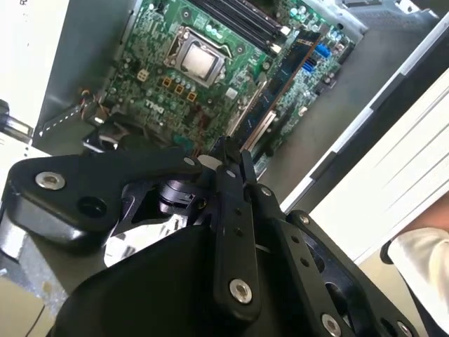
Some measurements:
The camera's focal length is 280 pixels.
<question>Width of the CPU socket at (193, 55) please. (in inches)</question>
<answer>2.0 in</answer>
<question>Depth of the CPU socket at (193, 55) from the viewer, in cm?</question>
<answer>It's roughly 34.4 cm from the lens.</answer>
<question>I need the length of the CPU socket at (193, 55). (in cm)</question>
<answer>About 7.1 cm.</answer>
